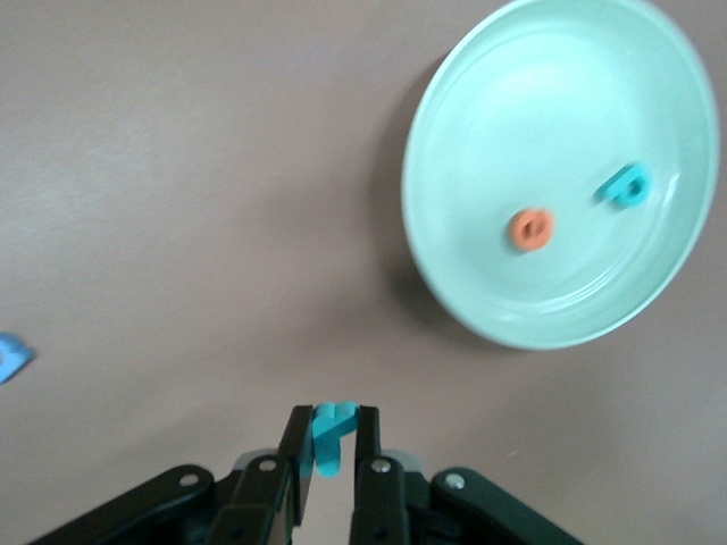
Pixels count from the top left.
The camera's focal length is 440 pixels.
Query: What's the camera depth reading for the green plate at (546, 112) (millimetres)?
Result: That's 260 millimeters.
Query: What's the camera depth reading for the surface at (362, 192) (millimetres)?
Result: That's 253 millimeters.
Query: What's the camera depth reading for the surface at (151, 357) (millimetres)?
Result: That's 251 millimeters.
Query: What's the camera depth reading for the surface at (521, 284) (millimetres)?
Result: That's 279 millimeters.
Query: What's the camera depth reading for the surface at (364, 240) (millimetres)?
Result: That's 260 millimeters.
Query: What's the camera depth reading for the surface at (531, 429) (millimetres)?
Result: That's 314 millimeters.
